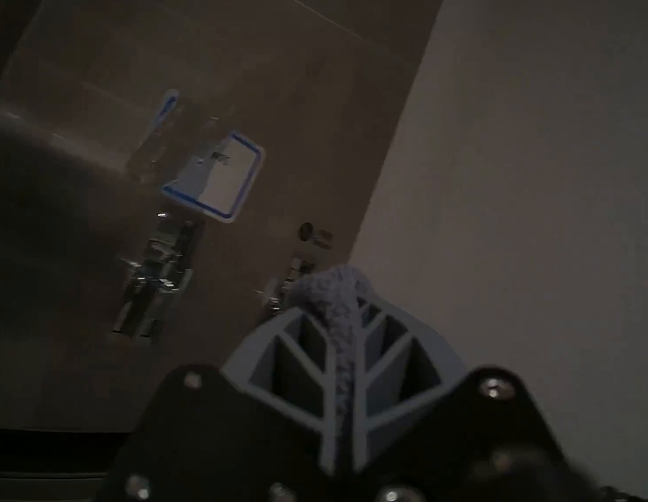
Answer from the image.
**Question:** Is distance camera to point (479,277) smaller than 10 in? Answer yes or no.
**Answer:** No

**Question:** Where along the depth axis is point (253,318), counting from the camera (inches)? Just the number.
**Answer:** 13.4

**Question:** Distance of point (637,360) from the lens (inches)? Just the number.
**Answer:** 19.1

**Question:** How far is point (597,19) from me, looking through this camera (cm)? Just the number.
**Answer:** 52.6

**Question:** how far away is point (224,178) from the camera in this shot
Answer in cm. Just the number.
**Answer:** 28.5

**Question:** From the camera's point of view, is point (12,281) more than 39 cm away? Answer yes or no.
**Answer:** No

